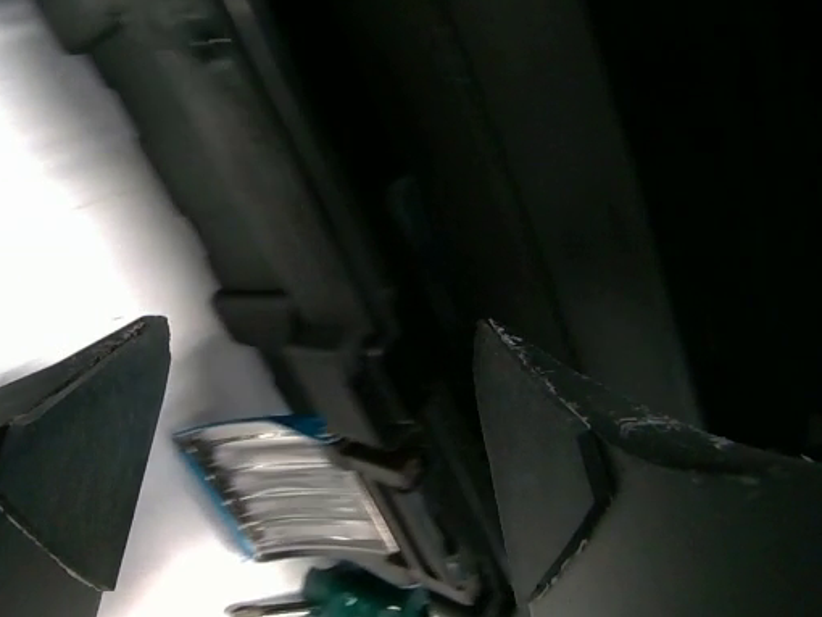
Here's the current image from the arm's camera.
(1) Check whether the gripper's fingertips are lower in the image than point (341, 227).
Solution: yes
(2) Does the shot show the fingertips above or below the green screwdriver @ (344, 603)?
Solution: above
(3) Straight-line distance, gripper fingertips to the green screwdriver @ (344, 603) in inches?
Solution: 6.6
